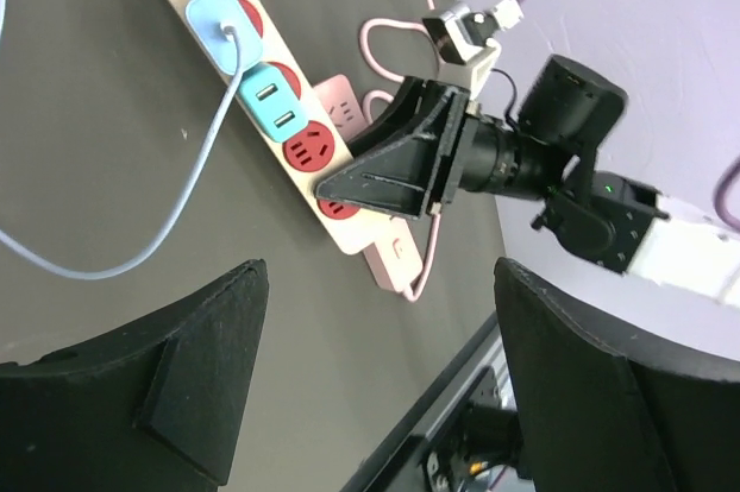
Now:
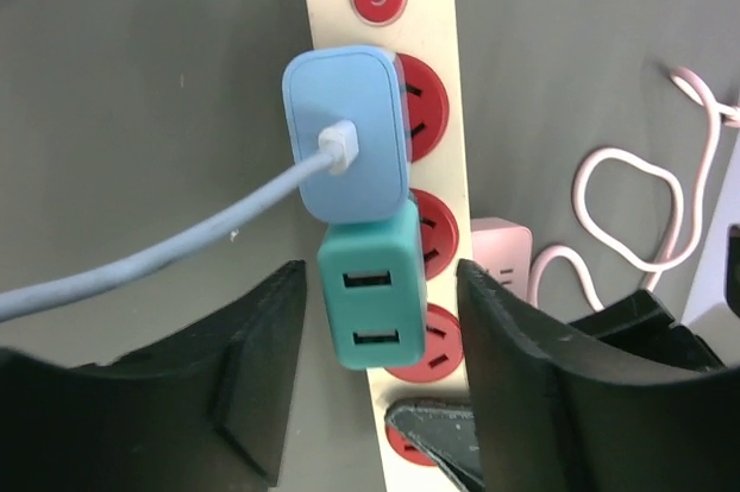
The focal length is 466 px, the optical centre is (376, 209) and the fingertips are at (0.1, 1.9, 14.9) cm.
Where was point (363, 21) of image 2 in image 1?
out of view
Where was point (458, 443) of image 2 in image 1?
[356, 187]
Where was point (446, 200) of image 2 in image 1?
[286, 63]
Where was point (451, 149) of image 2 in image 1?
[274, 37]
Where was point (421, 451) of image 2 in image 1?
[342, 203]
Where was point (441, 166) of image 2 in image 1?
[275, 46]
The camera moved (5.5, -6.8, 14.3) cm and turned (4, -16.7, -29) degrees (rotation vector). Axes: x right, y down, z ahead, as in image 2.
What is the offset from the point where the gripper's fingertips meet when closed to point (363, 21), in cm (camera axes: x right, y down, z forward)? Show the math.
In image 1: out of view, so can't triangulate
Depth by eye ≈ 13.6 cm
Right of the camera = (x − centre x) × depth ÷ focal length = (363 − 376) × 13.6 ÷ 466 = -0.4 cm
Down from the camera = (y − centre y) × depth ÷ focal length = (21 − 209) × 13.6 ÷ 466 = -5.5 cm
Offset = (right, down, depth) − fingertips = (-0.4, -5.5, 13.6) − (0.1, 1.9, 14.9) = (-0.5, -7.4, -1.3) cm
Would closing now pinch that exact spot? no
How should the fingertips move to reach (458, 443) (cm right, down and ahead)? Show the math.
In image 1: (356, 187)
Lens distortion: small
Corrected for the turn = (356, 187) rotated by (-4, 16.7, 29) degrees = (494, 246)
Shift in y = 246 − 443 = -197 px
Pixels from centre = 246 − 209 = 37 px
Depth = (focal length × move down − pixels from centre × move ahead) ÷ shift = (466 × (-6.8) − 37 × 14.3) ÷ (-197) = (-3168.8 − 529.1) ÷ (-197) = -3697.9 ÷ (-197) = 18.8 cm
Right of the camera = (x − centre x) × depth ÷ focal length = (458 − 376) × 18.8 ÷ 466 = 3.3 cm
Down from the camera = (y − centre y) × depth ÷ focal length = (443 − 209) × 18.8 ÷ 466 = 9.4 cm
Offset = (right, down, depth) − fingertips = (3.3, 9.4, 18.8) − (0.1, 1.9, 14.9) = (3.2, 7.5, 3.9) cm
Would closing now pinch that exact spot? no
